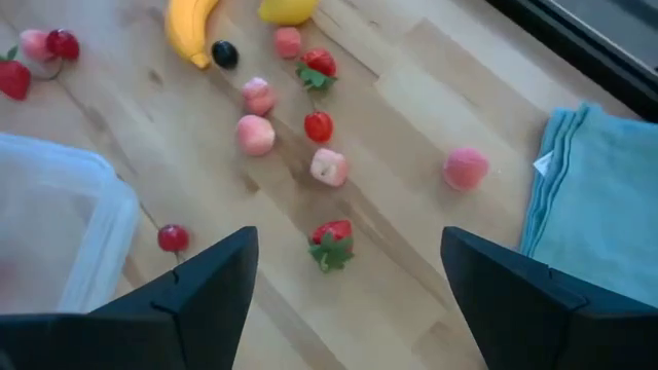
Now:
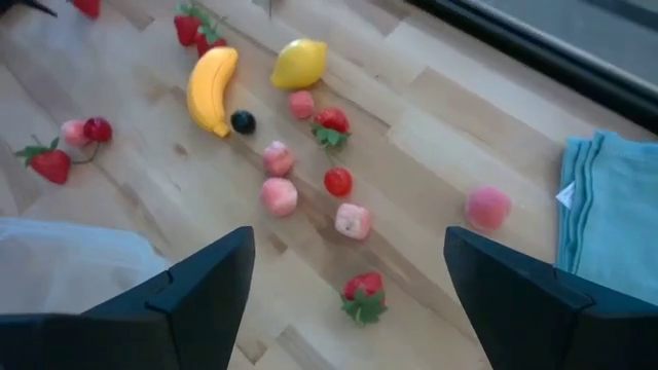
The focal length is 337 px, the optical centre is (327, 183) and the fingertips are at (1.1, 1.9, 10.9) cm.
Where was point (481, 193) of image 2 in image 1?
[461, 154]
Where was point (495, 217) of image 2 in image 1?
[471, 178]
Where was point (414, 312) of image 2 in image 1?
[380, 262]
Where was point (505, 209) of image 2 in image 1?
[482, 171]
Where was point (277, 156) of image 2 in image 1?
[256, 94]
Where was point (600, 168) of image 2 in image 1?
[580, 140]
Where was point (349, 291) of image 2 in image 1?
[317, 236]
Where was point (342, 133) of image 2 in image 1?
[328, 76]
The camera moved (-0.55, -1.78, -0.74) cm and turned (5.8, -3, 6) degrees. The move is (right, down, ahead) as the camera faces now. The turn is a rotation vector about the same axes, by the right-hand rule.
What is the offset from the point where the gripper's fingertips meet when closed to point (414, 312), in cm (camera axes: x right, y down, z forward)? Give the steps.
Same point in image 1: (380, 262)
Lens distortion: small, but there's too little parallax to triangulate reliably
Depth ~ 26.1 cm
Right of the camera = (x - centre x) * depth / focal length = (414 - 327) * 26.1 / 337 = 6.7 cm
Down from the camera = (y - centre y) * depth / focal length = (312 - 183) * 26.1 / 337 = 10.0 cm
Offset = (right, down, depth) - fingertips = (6.7, 10.0, 26.1) - (1.1, 1.9, 10.9) = (5.6, 8.1, 15.2) cm
Would closing now pinch that exact spot? no
